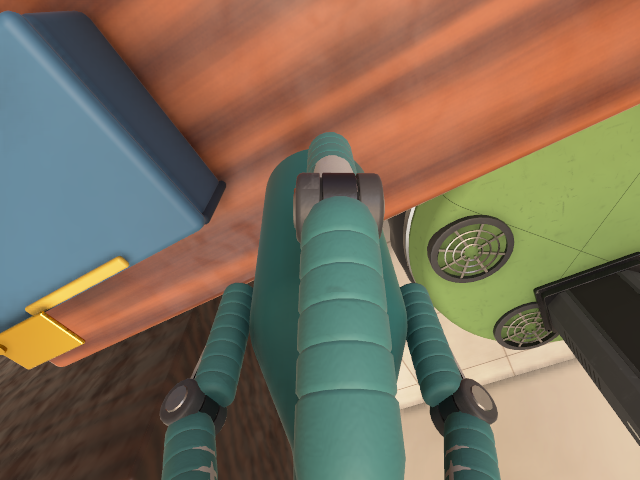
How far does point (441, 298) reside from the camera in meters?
0.658

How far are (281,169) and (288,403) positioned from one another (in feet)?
0.378

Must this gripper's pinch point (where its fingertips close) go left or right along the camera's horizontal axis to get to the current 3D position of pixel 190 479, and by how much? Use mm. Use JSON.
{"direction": "left", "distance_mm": 34}

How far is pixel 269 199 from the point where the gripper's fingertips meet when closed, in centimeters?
5.8

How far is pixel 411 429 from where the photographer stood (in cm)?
123.0

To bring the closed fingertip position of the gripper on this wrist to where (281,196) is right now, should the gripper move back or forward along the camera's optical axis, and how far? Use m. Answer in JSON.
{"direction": "forward", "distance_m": 0.030}

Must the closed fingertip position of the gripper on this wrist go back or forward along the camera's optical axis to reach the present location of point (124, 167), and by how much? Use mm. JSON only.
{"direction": "forward", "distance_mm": 72}

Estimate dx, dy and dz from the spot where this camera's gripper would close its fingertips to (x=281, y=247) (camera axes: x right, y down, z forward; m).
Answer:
(-0.017, -0.008, 0.002)

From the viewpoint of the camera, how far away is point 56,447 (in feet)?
1.619

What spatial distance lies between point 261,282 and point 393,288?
0.048 metres

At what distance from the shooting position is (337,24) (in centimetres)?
22.5

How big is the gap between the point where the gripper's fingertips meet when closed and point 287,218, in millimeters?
29

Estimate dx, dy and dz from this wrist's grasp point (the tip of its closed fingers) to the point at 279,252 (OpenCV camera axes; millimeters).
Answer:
(-18, -6, 1)

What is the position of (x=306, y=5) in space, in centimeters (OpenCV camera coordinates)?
(-0.8, -14.6, 21.9)

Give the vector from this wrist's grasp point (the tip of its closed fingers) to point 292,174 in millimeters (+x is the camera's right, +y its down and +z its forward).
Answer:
(-16, -42, 39)

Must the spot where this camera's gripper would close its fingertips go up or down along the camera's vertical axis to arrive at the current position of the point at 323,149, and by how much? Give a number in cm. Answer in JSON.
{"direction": "up", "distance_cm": 3.5}

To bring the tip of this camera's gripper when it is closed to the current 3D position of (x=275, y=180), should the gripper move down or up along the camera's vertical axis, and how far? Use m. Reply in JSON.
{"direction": "up", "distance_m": 0.041}

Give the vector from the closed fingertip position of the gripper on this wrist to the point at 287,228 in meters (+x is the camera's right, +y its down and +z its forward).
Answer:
(-0.016, -0.015, 0.009)

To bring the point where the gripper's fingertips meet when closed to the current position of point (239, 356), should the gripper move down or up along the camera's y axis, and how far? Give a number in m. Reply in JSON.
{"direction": "down", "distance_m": 0.029}

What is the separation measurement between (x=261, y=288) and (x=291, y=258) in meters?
0.015
